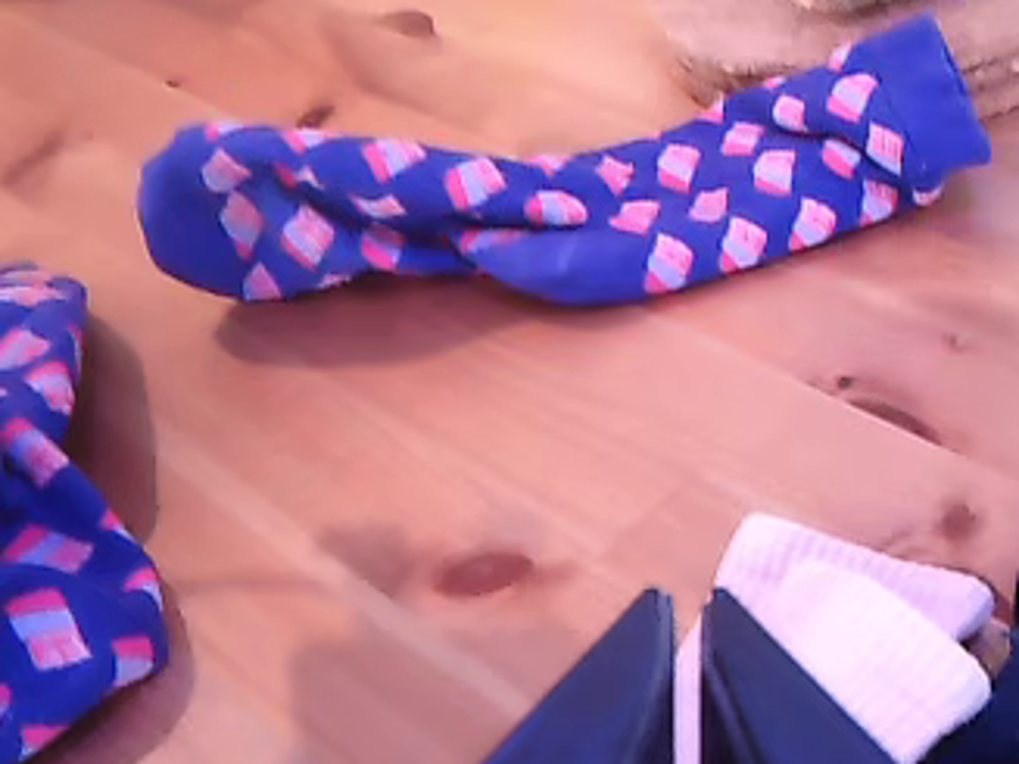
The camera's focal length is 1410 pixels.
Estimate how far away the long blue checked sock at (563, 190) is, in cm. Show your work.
Actual size: about 28.9 cm
Endpoints: (152, 251), (978, 129)
Size in the image = sqrt((978 - 152)^2 + (251 - 129)^2) = 835 px
Distance = focal length * actual size / size in the image = 1410 * 28.9 / 835 = 48.8 cm
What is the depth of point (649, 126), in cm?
58.6
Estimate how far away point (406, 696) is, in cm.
36.8
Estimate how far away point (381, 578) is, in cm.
40.2
